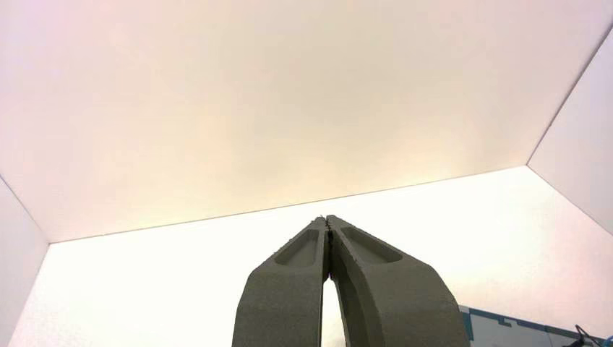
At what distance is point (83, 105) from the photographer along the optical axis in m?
0.457

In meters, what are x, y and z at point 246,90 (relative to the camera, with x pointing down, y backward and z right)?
(-0.138, -0.507, -0.095)

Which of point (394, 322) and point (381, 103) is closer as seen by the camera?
point (394, 322)

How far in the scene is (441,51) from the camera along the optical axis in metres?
0.553

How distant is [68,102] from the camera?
448 mm

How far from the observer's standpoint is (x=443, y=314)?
7.0 centimetres

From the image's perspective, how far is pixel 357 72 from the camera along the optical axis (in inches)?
21.15

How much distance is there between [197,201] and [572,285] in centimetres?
72.2

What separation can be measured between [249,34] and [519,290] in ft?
2.071

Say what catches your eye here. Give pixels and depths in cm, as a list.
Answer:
- box (507, 329): 42.2 cm

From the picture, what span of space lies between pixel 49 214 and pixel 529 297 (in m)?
0.867

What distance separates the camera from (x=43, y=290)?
0.525m

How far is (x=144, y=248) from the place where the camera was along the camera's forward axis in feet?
1.964

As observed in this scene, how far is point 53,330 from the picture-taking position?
1.573 feet

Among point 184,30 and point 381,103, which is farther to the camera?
point 381,103

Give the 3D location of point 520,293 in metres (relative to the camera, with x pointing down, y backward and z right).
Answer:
(0.209, -0.554, 0.382)

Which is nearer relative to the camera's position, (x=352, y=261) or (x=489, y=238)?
(x=352, y=261)

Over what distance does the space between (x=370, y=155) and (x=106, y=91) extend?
19.07 inches
